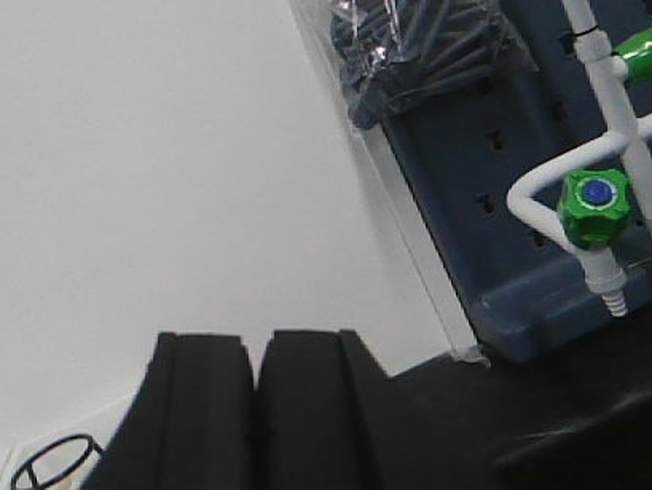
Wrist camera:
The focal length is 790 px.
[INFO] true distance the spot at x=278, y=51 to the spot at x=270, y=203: 16 cm
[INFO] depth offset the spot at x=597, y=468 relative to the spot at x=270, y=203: -13 cm
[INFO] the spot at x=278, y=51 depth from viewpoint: 79 cm
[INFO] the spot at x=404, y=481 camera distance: 8 cm
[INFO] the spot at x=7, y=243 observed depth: 78 cm
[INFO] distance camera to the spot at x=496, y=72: 75 cm
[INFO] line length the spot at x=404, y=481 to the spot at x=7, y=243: 78 cm
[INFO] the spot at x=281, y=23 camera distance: 78 cm
